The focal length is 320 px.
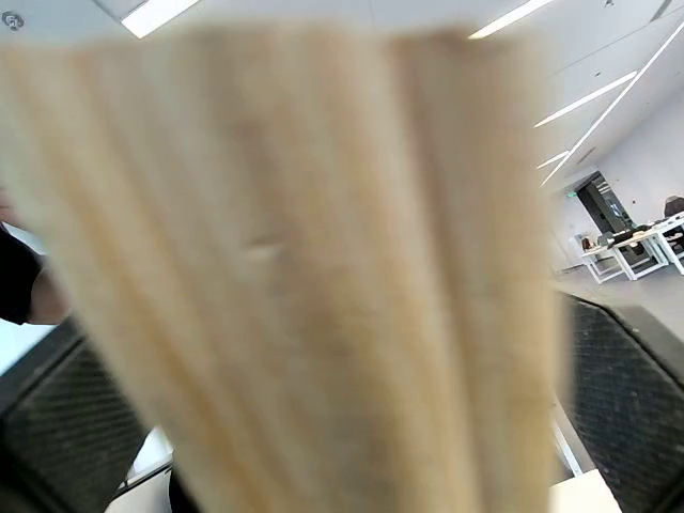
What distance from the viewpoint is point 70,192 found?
0.05 meters

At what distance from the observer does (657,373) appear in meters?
0.06

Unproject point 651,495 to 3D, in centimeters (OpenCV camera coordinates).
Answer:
(5.3, 4.0, 5.7)

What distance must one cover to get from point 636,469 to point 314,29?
0.309 feet

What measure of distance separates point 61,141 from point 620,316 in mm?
95

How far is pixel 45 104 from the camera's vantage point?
4.4cm

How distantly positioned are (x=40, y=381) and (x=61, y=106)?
40 mm

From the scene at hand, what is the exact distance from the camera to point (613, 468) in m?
0.06

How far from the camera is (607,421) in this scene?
6.5 centimetres

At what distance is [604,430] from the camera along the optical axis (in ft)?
0.22

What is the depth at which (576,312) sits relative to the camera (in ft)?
0.23

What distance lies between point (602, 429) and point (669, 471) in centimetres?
1.3

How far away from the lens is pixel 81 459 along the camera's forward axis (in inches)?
2.18

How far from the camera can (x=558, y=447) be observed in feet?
0.21

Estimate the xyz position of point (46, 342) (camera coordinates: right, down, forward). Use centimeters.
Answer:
(-5.3, 1.2, 5.5)

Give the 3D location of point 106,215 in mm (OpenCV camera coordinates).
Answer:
(-35, -8, 46)
